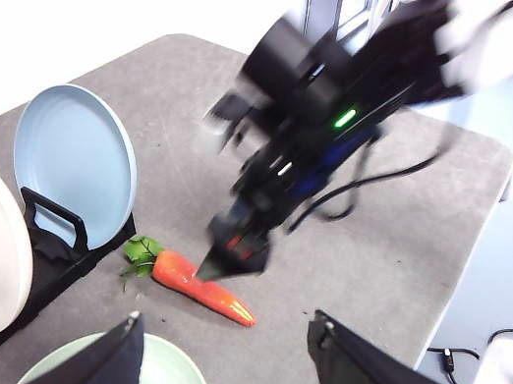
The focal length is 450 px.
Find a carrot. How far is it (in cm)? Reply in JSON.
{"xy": [169, 267], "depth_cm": 52.8}
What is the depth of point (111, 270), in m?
0.577
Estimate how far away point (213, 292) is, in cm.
52.4
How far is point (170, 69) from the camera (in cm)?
96.1
